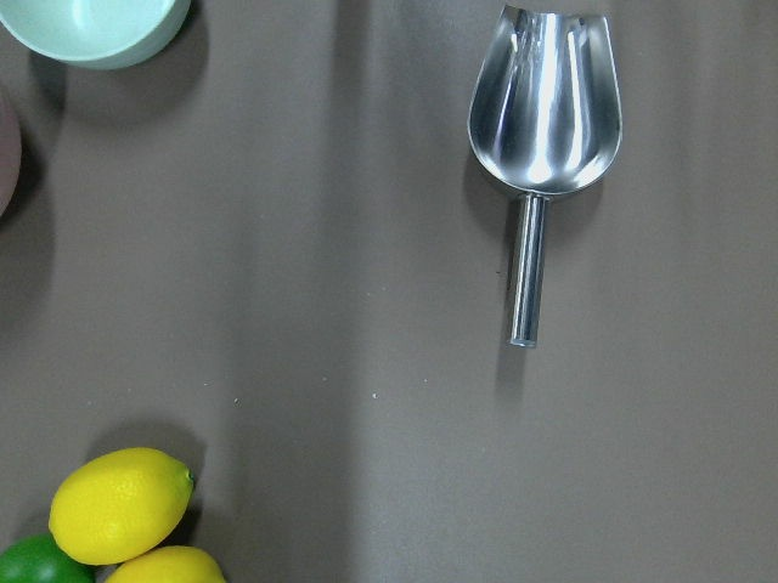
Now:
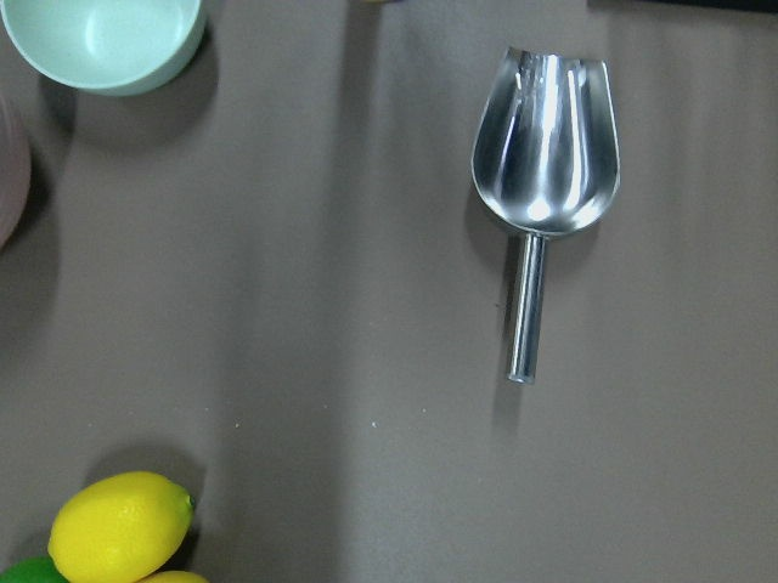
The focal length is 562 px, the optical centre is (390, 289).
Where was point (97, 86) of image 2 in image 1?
[84, 59]
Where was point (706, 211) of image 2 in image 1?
[714, 170]
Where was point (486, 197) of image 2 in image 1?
[485, 160]
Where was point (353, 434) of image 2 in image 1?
[354, 406]
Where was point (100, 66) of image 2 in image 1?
[88, 39]
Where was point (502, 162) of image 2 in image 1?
[500, 124]
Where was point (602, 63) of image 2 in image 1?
[603, 18]
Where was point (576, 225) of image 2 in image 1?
[578, 184]
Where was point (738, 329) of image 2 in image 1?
[748, 291]
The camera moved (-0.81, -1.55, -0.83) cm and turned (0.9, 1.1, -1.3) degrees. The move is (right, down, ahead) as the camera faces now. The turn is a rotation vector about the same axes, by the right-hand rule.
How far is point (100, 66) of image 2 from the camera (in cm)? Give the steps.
Same point in image 1: (88, 39)
Lens distortion: small
With the camera's turn undone = (88, 39) rotated by (-0.9, -1.1, 1.3) degrees = (82, 40)
Parallax in y = 40 − 66 = -26 px
Pixels from centre = 40 − 289 = -249 px
Depth = (focal length × move down − pixels from centre × move ahead) / parallax = (562 × (-1.55) − (-249) × (-0.83)) / (-26) = (-871.1 − 206.67) / (-26) = -1077.77 / (-26) = 41.5 cm
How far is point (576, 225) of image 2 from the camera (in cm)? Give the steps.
Same point in image 1: (578, 184)
Lens distortion: small
With the camera's turn undone = (578, 184) rotated by (-0.9, -1.1, 1.3) degrees = (568, 198)
Parallax in y = 198 − 225 = -27 px
Pixels from centre = 198 − 289 = -91 px
Depth = (focal length × move down − pixels from centre × move ahead) / parallax = (562 × (-1.55) − (-91) × (-0.83)) / (-27) = (-871.1 − 75.53) / (-27) = -946.63 / (-27) = 35.1 cm
